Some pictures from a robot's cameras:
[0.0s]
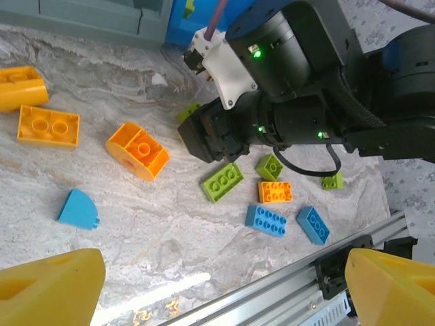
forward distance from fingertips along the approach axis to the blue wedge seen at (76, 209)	128 mm
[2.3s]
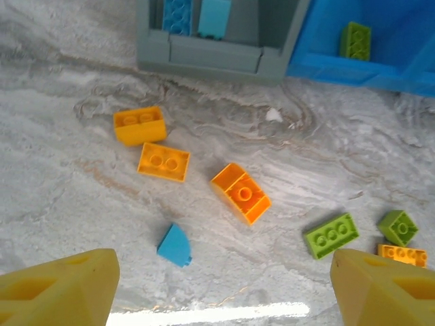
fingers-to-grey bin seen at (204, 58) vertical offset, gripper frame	up 52 mm
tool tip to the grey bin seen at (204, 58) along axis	215 mm
